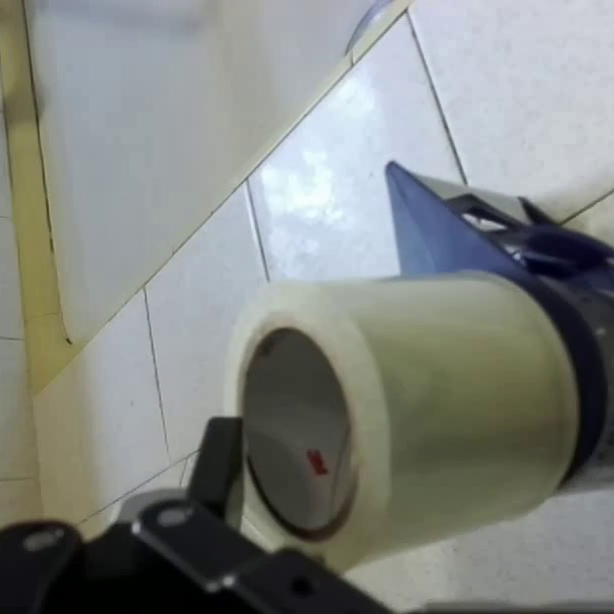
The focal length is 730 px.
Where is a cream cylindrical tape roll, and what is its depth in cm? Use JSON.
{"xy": [400, 380], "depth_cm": 12.5}
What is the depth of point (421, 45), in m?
0.263
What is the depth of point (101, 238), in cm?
50.5
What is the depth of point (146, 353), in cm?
41.7
